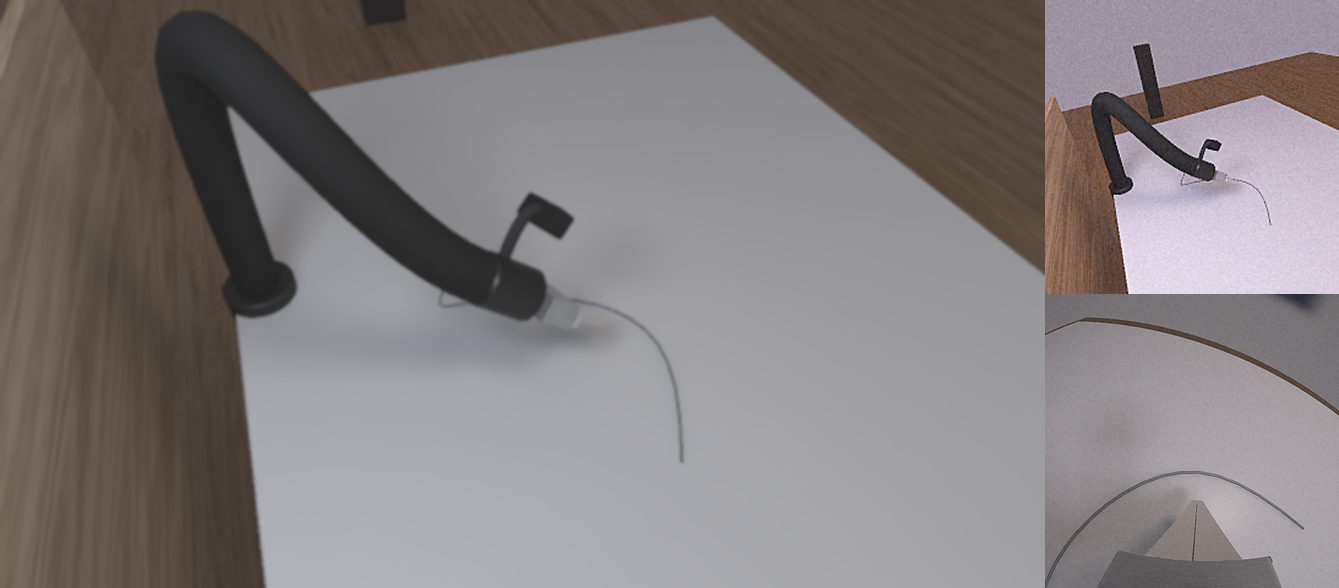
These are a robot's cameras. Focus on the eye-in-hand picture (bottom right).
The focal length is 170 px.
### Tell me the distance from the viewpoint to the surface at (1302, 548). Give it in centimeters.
16.3 cm, roughly.

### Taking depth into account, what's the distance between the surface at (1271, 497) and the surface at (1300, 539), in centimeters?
~8.3 cm

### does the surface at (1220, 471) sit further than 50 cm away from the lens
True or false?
false

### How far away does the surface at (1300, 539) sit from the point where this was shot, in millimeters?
173 mm.

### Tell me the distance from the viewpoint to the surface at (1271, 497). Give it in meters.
0.210 m or so.

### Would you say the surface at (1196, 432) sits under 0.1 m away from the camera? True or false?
false

